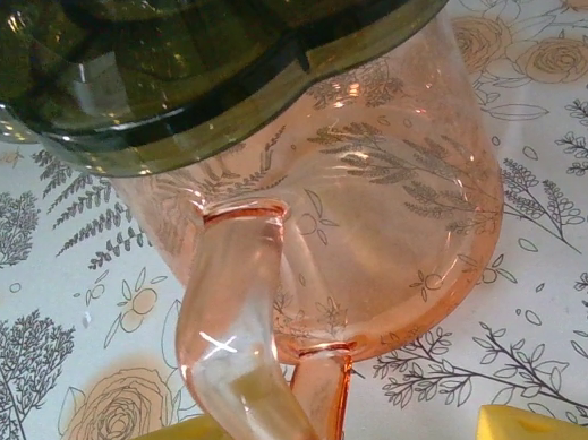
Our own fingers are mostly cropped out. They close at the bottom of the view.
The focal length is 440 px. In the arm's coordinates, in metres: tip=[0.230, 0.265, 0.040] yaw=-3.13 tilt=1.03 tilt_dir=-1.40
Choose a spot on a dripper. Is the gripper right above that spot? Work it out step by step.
Dripper: at (219, 68)
Spot straight below the gripper: (363, 428)
Offset right in the image ≈ 0.000 m
Offset up in the image ≈ 0.029 m
Image right, in the arm's axes = (cos(yaw), sin(yaw)) = (cos(-3.13), sin(-3.13)) = (-1.000, -0.012)
Image up, in the arm's axes = (-sin(yaw), cos(yaw)) = (0.012, -1.000)
Move = offset right * image right + offset up * image up = 0.000 * (-1.000, -0.012) + 0.029 * (0.012, -1.000) = (0.000, -0.029) m
Target = tip + move = (0.230, 0.265) + (0.000, -0.029) = (0.230, 0.236) m
Distance to move = sqrt(0.000^2 + (-0.029)^2) = 0.029 m
Lined up (within 0.02 m)? 0.029 >= 0.02, so no
